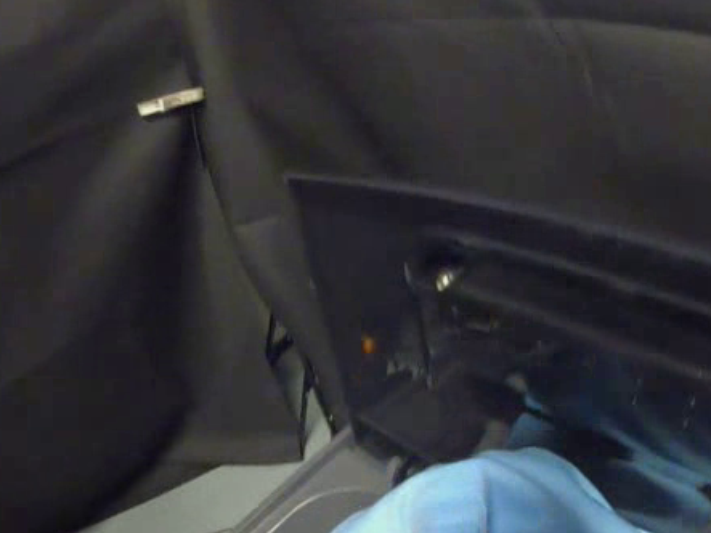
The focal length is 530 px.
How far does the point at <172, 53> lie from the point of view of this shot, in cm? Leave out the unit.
78.4
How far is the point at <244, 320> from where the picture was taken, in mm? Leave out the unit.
1016
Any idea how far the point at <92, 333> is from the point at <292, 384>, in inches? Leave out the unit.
18.3
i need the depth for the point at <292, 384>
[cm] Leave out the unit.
113.0
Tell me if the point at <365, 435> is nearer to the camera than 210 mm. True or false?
False.
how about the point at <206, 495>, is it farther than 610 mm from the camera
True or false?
True.
